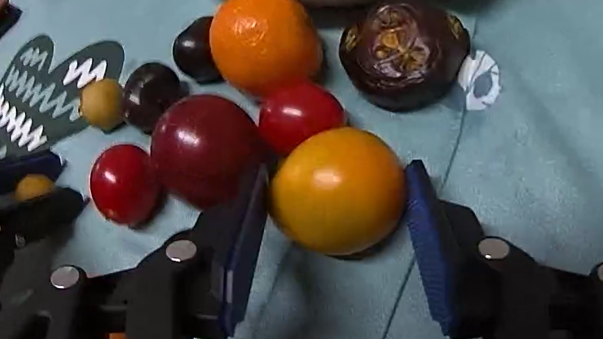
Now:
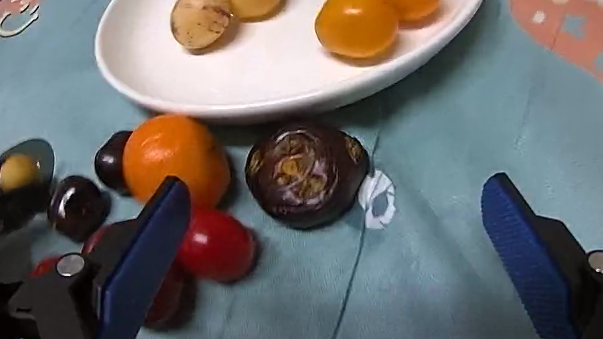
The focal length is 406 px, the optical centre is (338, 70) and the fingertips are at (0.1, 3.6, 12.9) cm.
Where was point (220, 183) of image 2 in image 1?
[313, 58]
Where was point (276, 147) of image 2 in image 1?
[375, 19]
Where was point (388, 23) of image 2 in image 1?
out of view
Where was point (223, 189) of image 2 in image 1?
[317, 64]
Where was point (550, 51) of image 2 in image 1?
out of view
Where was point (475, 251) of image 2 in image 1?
[583, 139]
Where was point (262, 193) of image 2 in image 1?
[359, 68]
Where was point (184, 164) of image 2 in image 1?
[276, 32]
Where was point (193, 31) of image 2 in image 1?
out of view
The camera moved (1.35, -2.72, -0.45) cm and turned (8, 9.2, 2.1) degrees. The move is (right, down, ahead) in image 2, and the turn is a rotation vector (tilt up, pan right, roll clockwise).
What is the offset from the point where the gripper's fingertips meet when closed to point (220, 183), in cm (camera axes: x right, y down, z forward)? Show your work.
Match in image 1: (313, 58)
Lens distortion: too large to triangulate
Depth ~ 15.2 cm
Right of the camera ~ -4.7 cm
Down from the camera ~ 4.5 cm
From the fingertips = (right, down, depth) - fingertips = (-4.7, 4.5, 15.2) - (0.1, 3.6, 12.9) = (-4.8, 0.9, 2.3) cm
Between the fingers? no
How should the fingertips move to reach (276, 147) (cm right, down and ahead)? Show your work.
Match in image 1: (375, 19)
Lens distortion: small
Without the rotation = (375, 19) rotated by (-8, -9.2, -2.1) degrees = (309, 76)
Parallax in y = 76 - 147 = -71 px
Pixels from centre = 76 - 70 = 6 px
Depth = (focal length * move down - pixels from centre * move ahead) / parallax = (406 * (-2.72) - 6 * (-0.45)) / (-71) = (-1104.32 - (-2.7)) / (-71) = -1101.62 / (-71) = 15.5 cm
Right of the camera = (x - centre x) * depth / focal length = (276 - 338) * 15.5 / 406 = -2.4 cm
Down from the camera = (y - centre y) * depth / focal length = (147 - 70) * 15.5 / 406 = 2.9 cm
From the fingertips = (right, down, depth) - fingertips = (-2.4, 2.9, 15.5) - (0.1, 3.6, 12.9) = (-2.5, -0.7, 2.6) cm
Between the fingers? no
